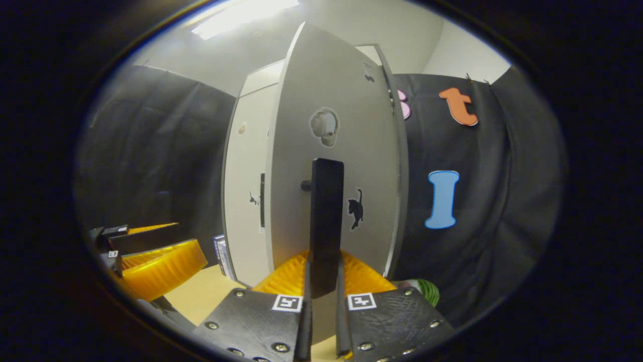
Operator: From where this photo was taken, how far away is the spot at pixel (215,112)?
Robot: About 83.7 cm
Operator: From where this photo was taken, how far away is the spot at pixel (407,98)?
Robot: About 62.8 cm
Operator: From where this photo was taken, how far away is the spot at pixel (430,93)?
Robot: About 55.0 cm
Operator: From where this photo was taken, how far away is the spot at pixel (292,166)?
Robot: About 14.4 cm
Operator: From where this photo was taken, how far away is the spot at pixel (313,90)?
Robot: About 16.0 cm
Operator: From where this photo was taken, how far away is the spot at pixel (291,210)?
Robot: About 14.2 cm
